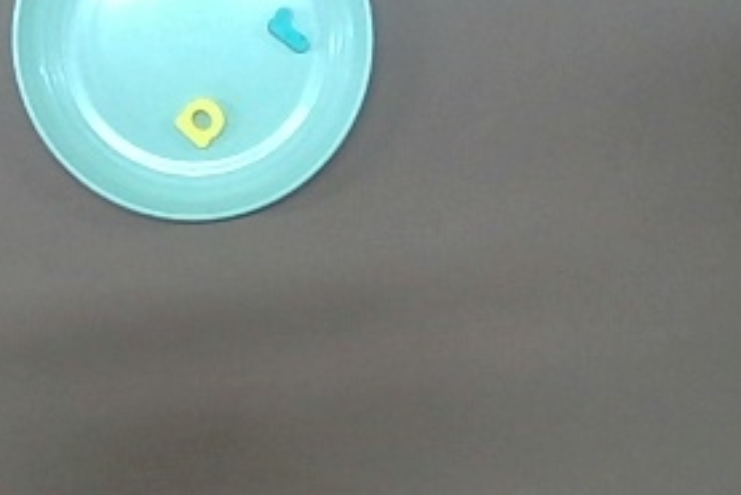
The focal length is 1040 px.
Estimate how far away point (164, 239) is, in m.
0.60
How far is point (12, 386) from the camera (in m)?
0.61
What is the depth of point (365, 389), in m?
0.61
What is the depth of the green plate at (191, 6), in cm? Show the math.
True span: about 19.5 cm
Edge pixels: (14, 38), (370, 38)
Span in pixels = 370 - 14 = 356 px
Depth = focal length * true span / span in pixels = 1040 * 19.5 / 356 = 57.0 cm
